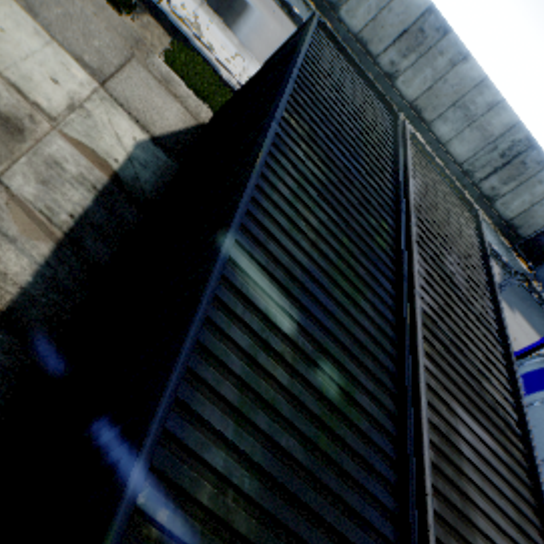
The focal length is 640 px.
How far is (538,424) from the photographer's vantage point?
13.4 metres

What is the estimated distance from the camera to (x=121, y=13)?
46.9 ft

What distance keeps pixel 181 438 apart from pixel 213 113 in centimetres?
1212

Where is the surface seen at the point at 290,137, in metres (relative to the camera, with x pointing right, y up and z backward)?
(0.18, 1.60, -8.36)

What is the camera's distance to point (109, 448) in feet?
12.6

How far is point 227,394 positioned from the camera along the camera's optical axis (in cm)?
437

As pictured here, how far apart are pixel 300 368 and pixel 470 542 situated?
2399mm

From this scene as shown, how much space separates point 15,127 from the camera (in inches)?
360

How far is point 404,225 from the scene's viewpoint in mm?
9497

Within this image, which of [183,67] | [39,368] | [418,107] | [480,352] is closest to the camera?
[39,368]

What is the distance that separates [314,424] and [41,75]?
797 cm

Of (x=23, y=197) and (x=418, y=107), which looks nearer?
(x=23, y=197)

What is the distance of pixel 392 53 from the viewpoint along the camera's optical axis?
2888 centimetres

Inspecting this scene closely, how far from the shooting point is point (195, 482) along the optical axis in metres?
3.64

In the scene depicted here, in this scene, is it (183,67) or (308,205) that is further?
(183,67)

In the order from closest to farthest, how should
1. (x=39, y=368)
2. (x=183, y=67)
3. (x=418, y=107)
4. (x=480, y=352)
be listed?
(x=39, y=368) < (x=480, y=352) < (x=183, y=67) < (x=418, y=107)

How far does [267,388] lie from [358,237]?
379cm

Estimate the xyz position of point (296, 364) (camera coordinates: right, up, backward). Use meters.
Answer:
(0.19, -0.79, -5.30)

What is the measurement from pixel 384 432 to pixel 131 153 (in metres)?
7.19

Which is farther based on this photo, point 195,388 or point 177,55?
point 177,55

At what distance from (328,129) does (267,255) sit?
13.8ft

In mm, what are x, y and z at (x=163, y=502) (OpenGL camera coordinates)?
(-601, -1283, -3365)

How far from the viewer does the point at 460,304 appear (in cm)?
988
